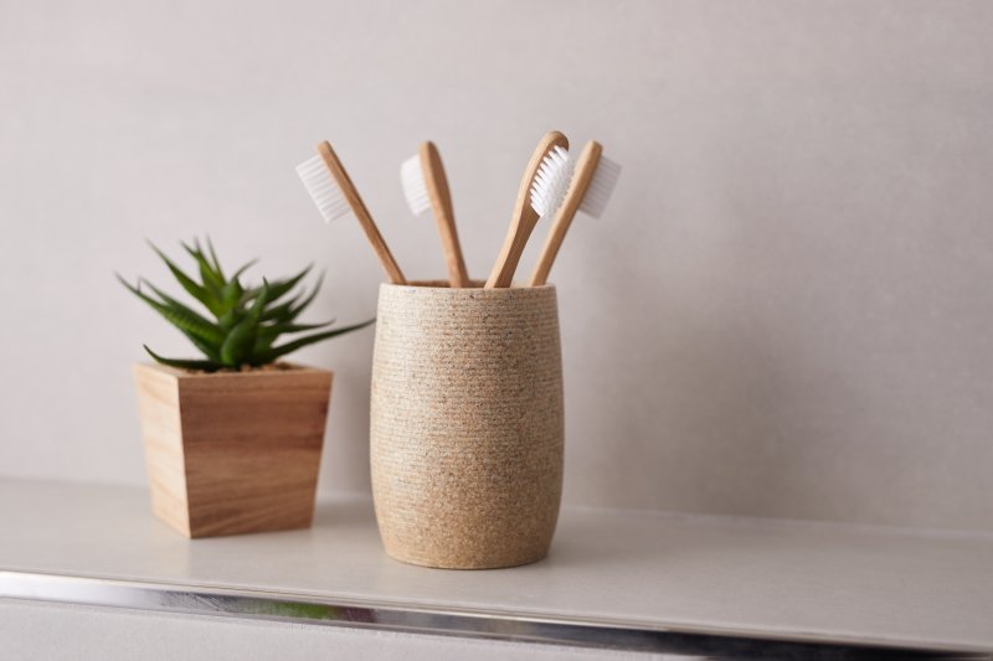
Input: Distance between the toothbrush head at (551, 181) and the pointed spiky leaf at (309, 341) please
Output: That's roughly 155 millimetres.
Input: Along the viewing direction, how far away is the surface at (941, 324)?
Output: Looks like 708 millimetres.
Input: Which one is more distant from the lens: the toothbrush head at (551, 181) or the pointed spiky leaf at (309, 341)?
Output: The pointed spiky leaf sits farther back.
